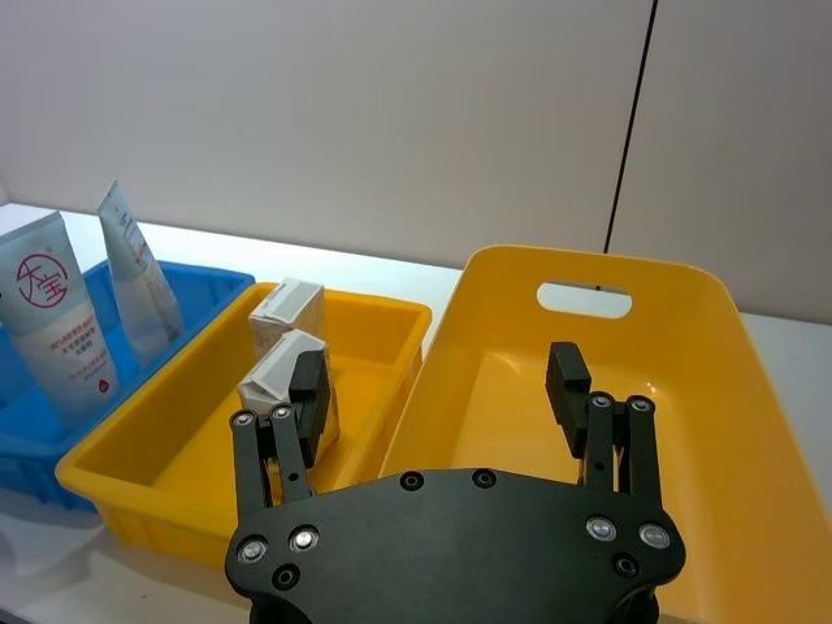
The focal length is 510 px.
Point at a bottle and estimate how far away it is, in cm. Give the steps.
Position in the image: (59, 326)
Edge pixels: (17, 229), (82, 413)
Apparent span = √((82 - 17)² + (413 - 229)²) = 195 px
Physical span ≈ 14.5 cm
Distance from the camera = focal length × physical span / apparent span = 510 × 14.5 / 195 = 37.9 cm
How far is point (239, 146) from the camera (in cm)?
66.5
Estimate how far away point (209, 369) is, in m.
0.428
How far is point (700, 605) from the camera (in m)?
0.302
